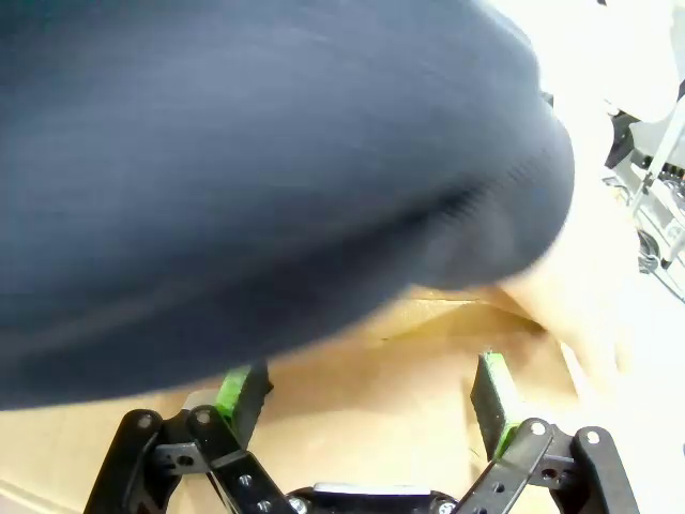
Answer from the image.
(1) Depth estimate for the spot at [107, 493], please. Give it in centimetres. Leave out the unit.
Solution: 6.5
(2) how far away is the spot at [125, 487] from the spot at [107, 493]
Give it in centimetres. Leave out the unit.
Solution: 0.5
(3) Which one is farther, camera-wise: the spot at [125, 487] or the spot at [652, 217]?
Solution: spot at [652, 217]
